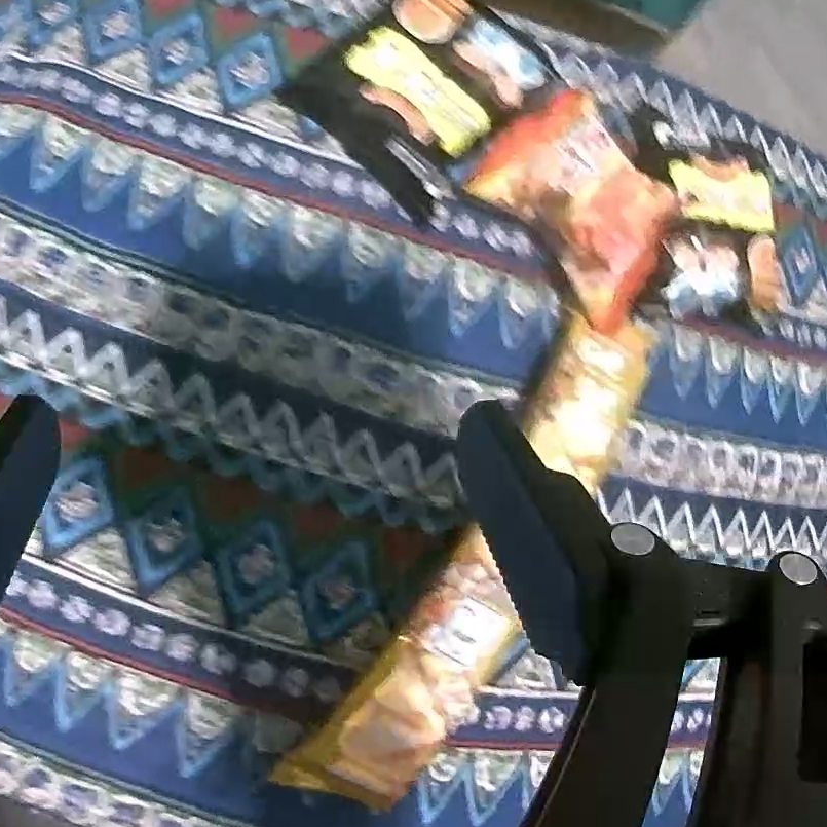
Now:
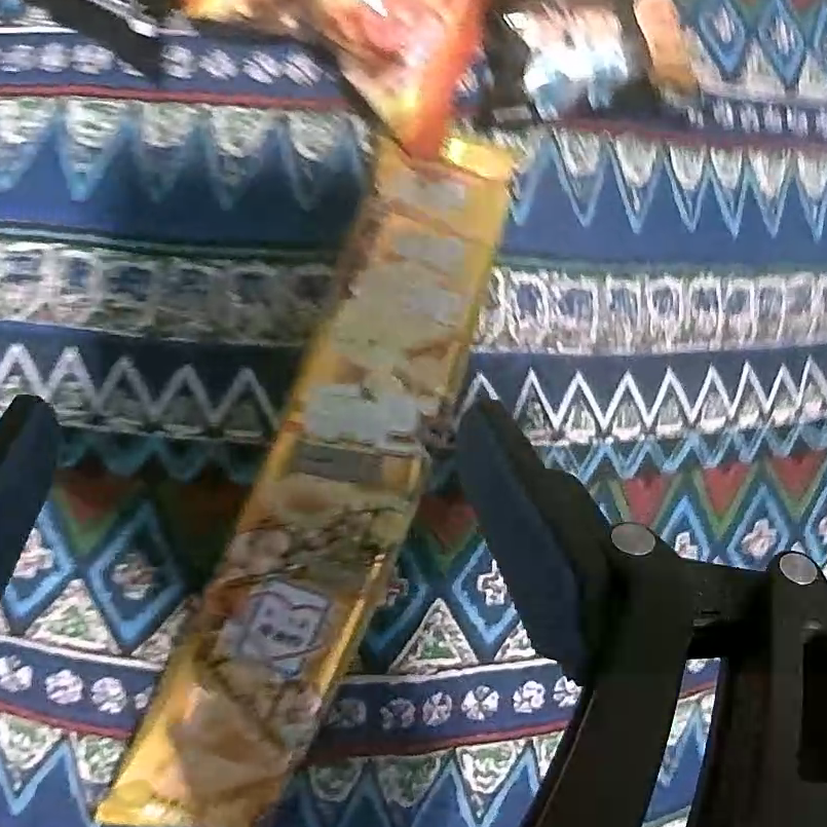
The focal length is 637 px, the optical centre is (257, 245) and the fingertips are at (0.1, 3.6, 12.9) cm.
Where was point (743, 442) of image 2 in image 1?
[752, 567]
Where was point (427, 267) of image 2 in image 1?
[594, 408]
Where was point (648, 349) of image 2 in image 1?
[703, 490]
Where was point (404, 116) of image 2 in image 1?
[598, 304]
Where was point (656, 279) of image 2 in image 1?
[717, 442]
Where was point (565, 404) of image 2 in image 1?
[643, 516]
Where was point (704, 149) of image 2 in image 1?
[767, 355]
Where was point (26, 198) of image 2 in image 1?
[310, 293]
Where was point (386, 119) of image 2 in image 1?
[584, 302]
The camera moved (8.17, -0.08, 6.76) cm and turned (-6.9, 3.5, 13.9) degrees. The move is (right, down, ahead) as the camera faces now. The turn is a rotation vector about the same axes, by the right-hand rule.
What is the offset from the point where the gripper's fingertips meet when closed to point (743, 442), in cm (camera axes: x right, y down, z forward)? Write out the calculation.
Match in image 1: (752, 567)
Lens distortion: too large to triangulate
Depth ≈ 16.9 cm
Right of the camera ≈ 17.3 cm
Down from the camera ≈ 7.0 cm
From the fingertips = (right, down, depth) - fingertips = (17.3, 7.0, 16.9) - (0.1, 3.6, 12.9) = (17.2, 3.4, 4.0) cm
Between the fingers? no
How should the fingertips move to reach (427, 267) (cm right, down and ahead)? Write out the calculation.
Match in image 1: (594, 408)
Lens distortion: too large to triangulate
Depth ≈ 16.3 cm
Right of the camera ≈ 4.5 cm
Down from the camera ≈ 0.6 cm
From the fingertips = (right, down, depth) - fingertips = (4.5, 0.6, 16.3) - (0.1, 3.6, 12.9) = (4.4, -3.0, 3.4) cm
Between the fingers? no
